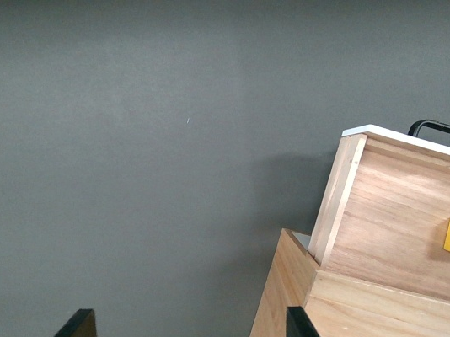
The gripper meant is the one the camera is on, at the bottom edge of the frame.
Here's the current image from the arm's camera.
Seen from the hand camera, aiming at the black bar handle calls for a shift up.
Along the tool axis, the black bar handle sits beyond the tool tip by 28.0 cm.
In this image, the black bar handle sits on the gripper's right.
